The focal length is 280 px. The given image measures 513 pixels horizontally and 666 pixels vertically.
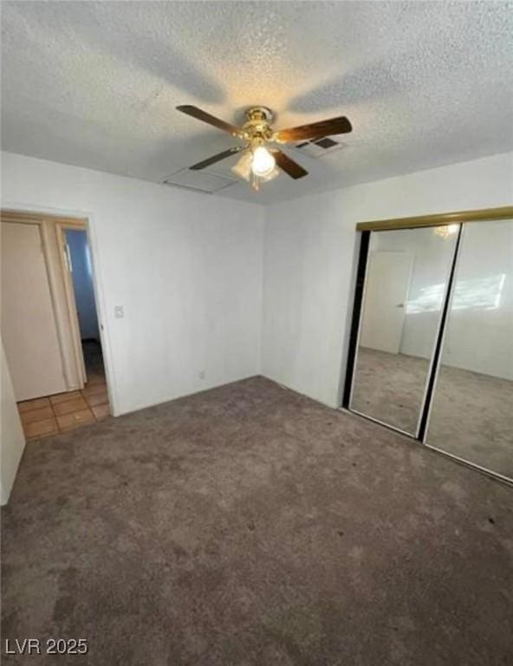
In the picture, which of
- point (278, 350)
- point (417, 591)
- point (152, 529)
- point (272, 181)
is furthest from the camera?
point (278, 350)

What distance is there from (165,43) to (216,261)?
2317mm

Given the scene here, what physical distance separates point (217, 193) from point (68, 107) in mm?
1745

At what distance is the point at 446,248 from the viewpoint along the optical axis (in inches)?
92.4

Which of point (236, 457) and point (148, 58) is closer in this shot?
point (148, 58)

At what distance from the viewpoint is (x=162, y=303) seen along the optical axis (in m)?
3.04

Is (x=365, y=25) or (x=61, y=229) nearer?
(x=365, y=25)

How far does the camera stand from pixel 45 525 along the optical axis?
5.65 ft

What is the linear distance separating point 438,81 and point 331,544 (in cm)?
236

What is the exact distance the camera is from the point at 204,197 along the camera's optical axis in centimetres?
311

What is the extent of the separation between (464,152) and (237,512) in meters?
2.81

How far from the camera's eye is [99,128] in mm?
1689

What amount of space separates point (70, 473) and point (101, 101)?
2435 mm

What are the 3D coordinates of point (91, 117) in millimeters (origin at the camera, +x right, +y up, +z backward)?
(-912, 1189, -1564)

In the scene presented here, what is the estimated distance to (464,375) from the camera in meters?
2.99

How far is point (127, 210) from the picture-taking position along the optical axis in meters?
2.66

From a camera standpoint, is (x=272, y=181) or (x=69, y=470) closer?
(x=69, y=470)

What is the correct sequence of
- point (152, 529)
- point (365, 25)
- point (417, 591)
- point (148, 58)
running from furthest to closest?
point (152, 529), point (417, 591), point (148, 58), point (365, 25)

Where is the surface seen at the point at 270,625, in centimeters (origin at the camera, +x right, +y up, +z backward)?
(6, -130, -126)

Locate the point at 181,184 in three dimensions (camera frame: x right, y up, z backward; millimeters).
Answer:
(-732, 1452, -2768)

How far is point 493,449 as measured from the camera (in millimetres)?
2418

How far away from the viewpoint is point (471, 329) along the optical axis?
2801mm

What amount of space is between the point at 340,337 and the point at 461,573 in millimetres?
1944
